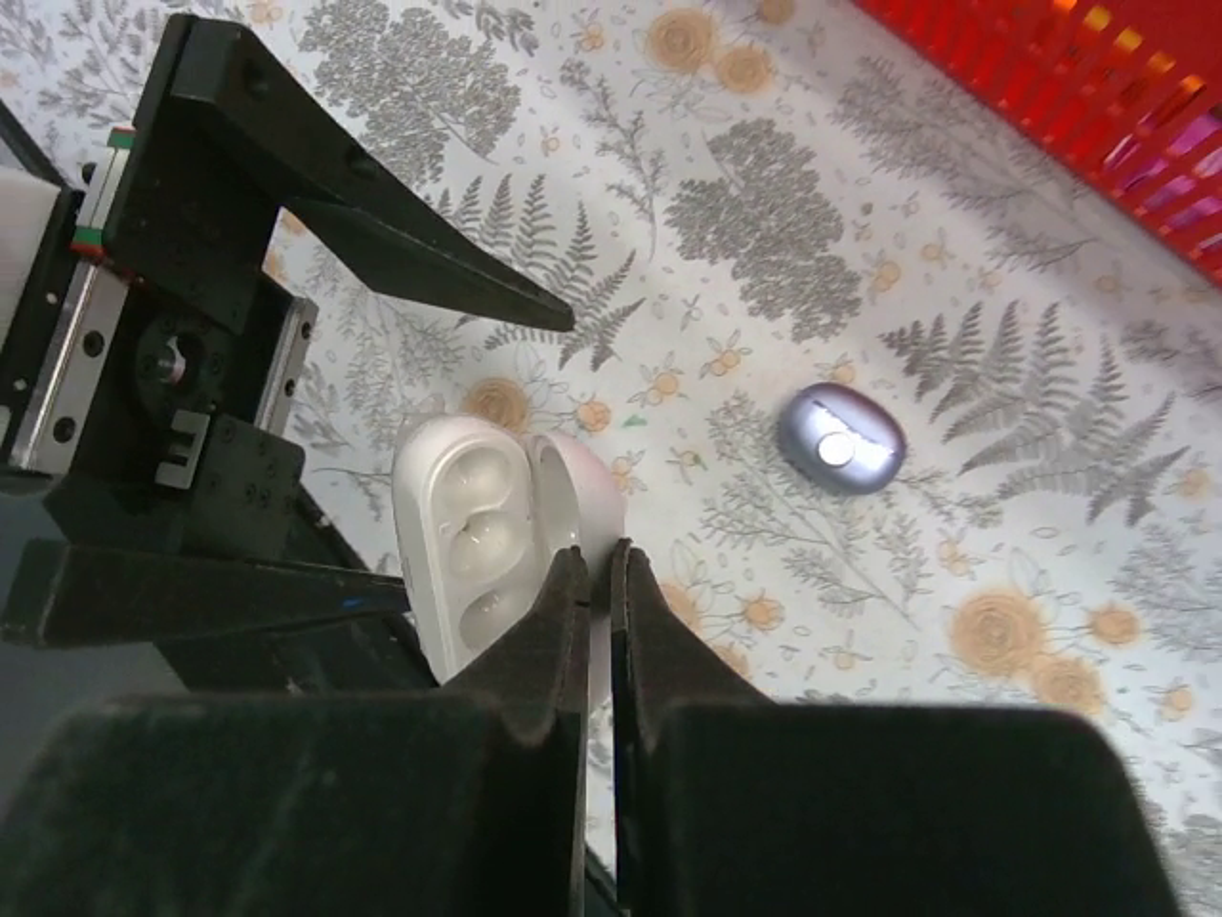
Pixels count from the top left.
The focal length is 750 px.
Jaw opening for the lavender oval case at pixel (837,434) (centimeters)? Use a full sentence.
For the lavender oval case at pixel (837,434), the width is 6.2 cm.
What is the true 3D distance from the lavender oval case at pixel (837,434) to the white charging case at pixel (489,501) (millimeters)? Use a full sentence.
A string stretched from the lavender oval case at pixel (837,434) to the white charging case at pixel (489,501) would measure 261 mm.
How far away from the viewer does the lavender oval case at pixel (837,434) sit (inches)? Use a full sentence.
Looking through the camera, the lavender oval case at pixel (837,434) is about 14.6 in away.
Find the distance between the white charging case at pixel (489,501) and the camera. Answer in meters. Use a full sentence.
The white charging case at pixel (489,501) has a depth from the camera of 0.149 m.
